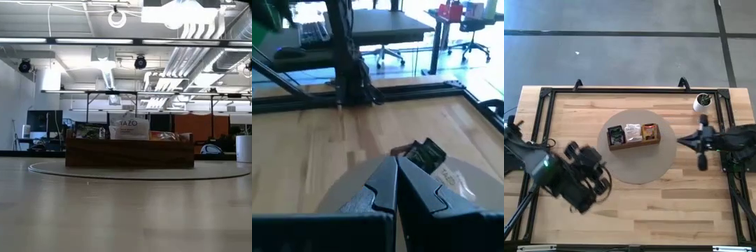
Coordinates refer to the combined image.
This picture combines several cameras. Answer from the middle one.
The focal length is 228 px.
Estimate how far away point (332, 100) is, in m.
0.717
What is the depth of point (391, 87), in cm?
79.7
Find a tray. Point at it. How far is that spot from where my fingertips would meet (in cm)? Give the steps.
Where the fingertips would meet: at (399, 165), depth ≈ 10.9 cm
Tray: at (424, 154), depth ≈ 42.9 cm
Forward = object depth − fingertip depth = 42.9 − 10.9 = 32.0 cm
Right of the fingertips ≈ 7.8 cm
Down from the fingertips ≈ 3.4 cm
Straight-line distance = √(forward² + right² + down²) = √(32.0² + 7.8² + 3.4²) = 33.1 cm
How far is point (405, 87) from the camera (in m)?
0.799
